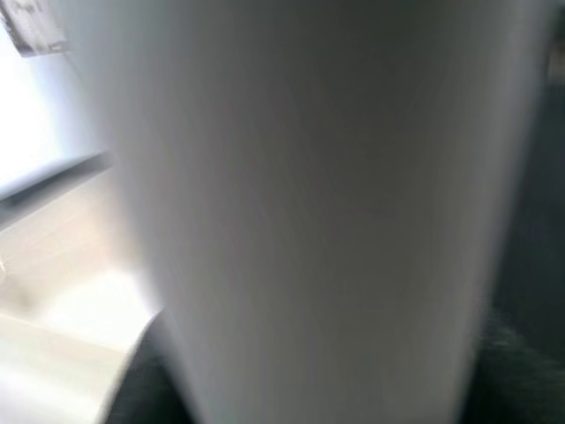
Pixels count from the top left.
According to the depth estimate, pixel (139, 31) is 0.043m from the camera.
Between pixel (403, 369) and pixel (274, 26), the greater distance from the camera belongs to pixel (403, 369).
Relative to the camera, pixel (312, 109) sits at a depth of 0.043m.
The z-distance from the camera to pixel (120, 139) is 0.049m.
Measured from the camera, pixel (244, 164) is 0.046m away.
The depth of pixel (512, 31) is 0.040m.
